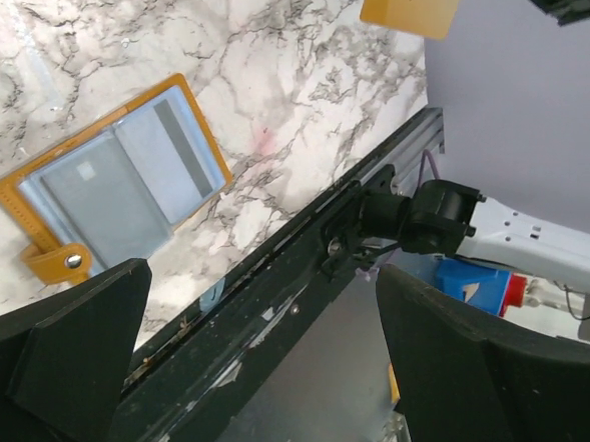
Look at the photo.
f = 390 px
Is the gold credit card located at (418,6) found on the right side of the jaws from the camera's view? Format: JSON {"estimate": true}
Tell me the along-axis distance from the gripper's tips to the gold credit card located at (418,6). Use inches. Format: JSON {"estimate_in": 6.7}
